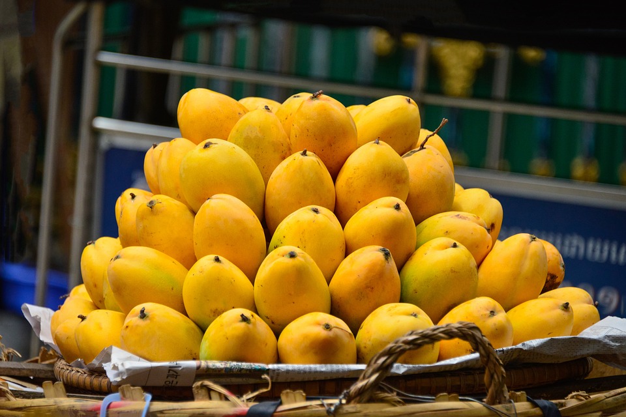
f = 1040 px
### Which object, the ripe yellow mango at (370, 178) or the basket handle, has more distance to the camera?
Looks like the ripe yellow mango.

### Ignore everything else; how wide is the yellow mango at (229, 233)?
About 78 millimeters.

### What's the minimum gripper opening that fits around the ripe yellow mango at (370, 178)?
Around 79 millimeters across.

